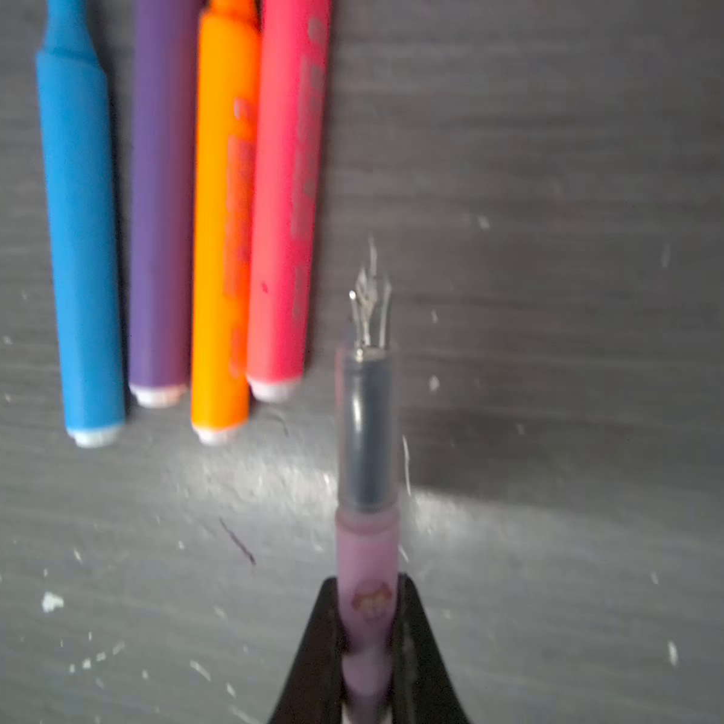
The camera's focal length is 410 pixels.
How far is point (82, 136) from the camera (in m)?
0.103
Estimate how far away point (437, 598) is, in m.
0.128
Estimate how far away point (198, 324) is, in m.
0.105
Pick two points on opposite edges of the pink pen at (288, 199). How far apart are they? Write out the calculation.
Real size ≈ 1.5 cm
Edges: (254, 198), (316, 201)
Apparent size = √((316 − 254)² + (201 − 198)²) = 62 px
